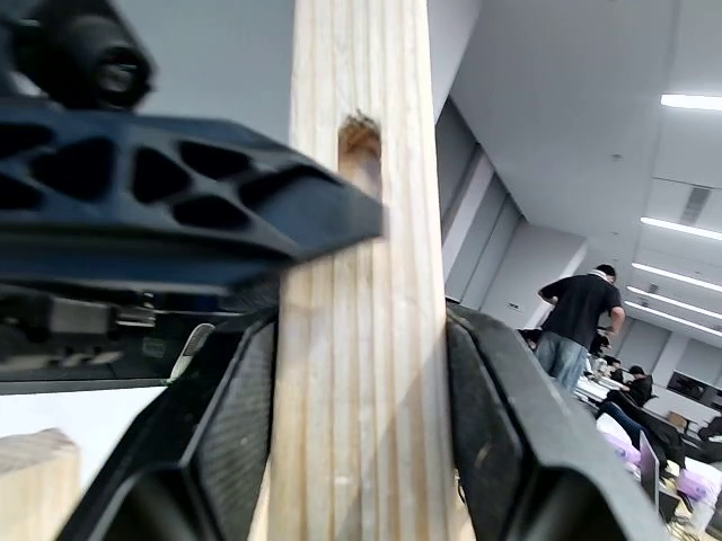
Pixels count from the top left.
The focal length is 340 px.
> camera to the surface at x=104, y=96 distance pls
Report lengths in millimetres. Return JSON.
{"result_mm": 98}
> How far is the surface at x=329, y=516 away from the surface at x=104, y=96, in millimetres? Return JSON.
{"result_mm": 126}
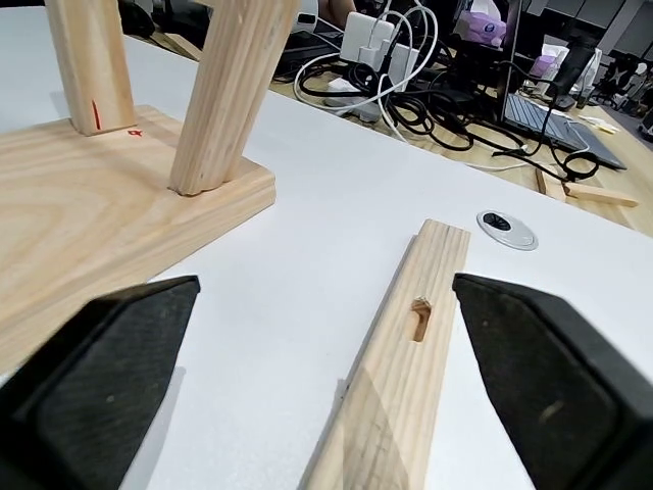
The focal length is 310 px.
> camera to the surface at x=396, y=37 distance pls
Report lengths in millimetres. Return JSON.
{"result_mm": 467}
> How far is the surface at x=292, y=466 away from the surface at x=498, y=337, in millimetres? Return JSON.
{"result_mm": 94}
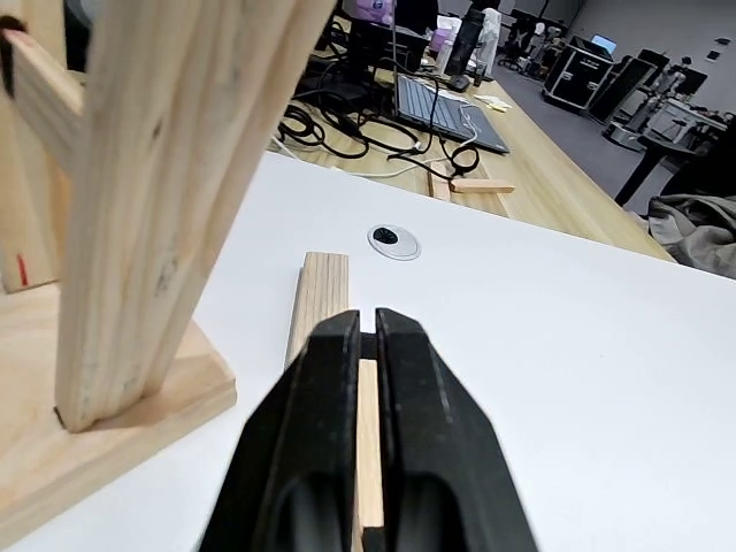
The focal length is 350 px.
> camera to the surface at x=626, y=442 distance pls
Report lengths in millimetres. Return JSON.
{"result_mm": 257}
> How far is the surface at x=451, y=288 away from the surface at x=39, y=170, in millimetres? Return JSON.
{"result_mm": 293}
